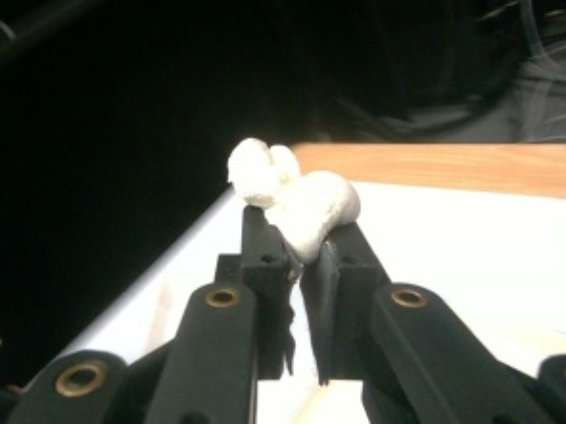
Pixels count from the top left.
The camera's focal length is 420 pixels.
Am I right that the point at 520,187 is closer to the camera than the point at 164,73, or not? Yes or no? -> yes
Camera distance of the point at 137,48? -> 98.9 cm
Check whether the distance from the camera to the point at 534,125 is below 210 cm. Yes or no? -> yes
